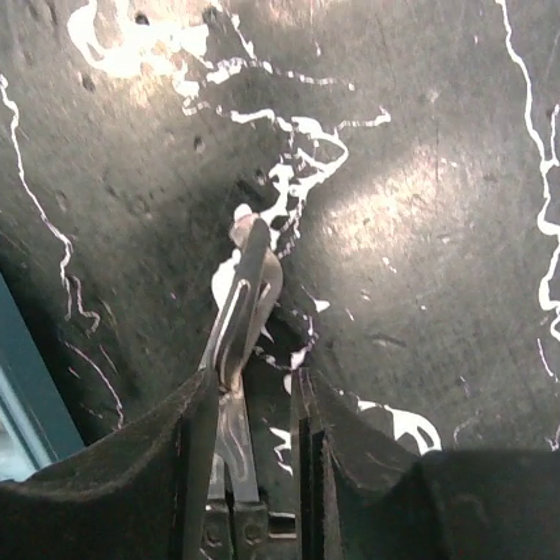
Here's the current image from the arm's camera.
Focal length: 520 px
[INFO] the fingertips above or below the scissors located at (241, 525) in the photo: above
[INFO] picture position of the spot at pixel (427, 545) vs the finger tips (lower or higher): lower
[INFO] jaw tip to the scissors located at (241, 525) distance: 65 mm
